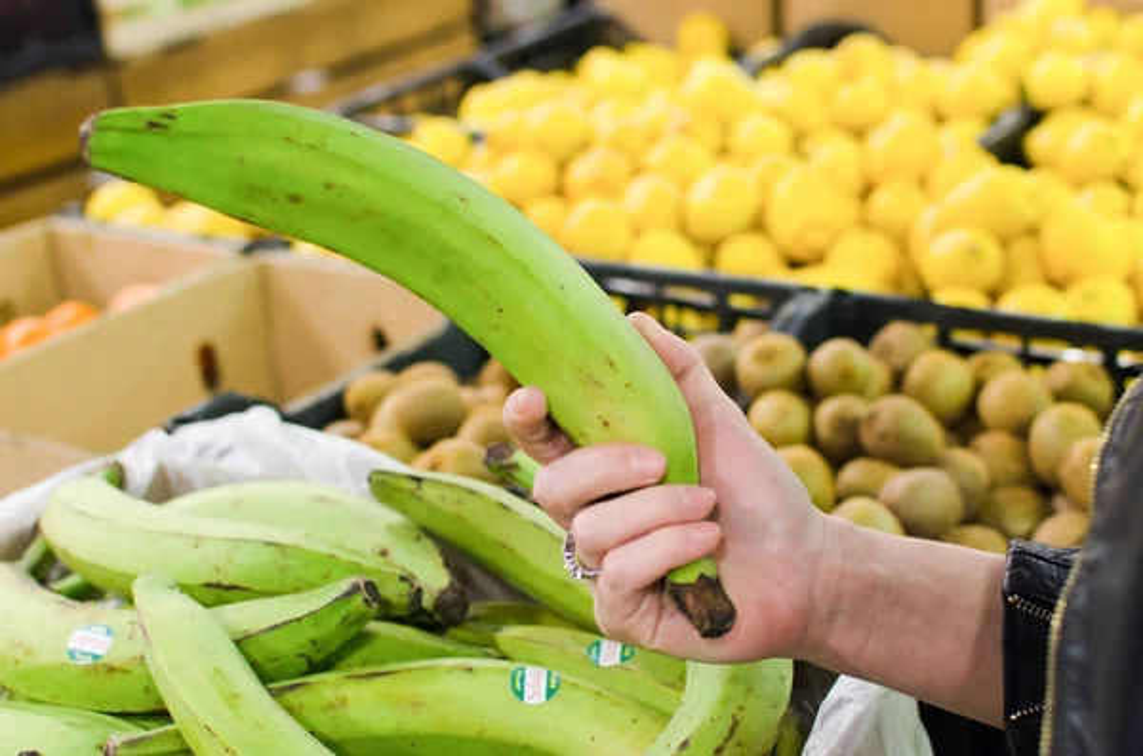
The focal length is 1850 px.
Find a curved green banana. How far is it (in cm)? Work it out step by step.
Location: (431, 261)
Opposite edges: (105, 113), (734, 616)
Apparent size = √((734 − 105)² + (616 − 113)²) = 805 px
Real size ≈ 29.8 cm
Depth = focal length × real size / apparent size = 1850 × 29.8 / 805 = 68.5 cm
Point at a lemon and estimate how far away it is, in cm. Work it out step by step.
Location: (808, 216)
Opposite edges: (797, 261), (818, 172)
Apparent size = √((818 − 797)² + (261 − 172)²) = 91 px
Real size ≈ 6.7 cm
Depth = focal length × real size / apparent size = 1850 × 6.7 / 91 = 136.2 cm
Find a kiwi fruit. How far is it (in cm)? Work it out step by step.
Location: (421, 412)
Opposite edges: (374, 417), (463, 406)
Apparent size = √((463 − 374)² + (417 − 406)²) = 90 px
Real size ≈ 5.3 cm
Depth = focal length × real size / apparent size = 1850 × 5.3 / 90 = 108.9 cm
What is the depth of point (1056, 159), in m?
1.476
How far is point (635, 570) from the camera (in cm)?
67.8
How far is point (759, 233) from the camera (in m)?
1.396
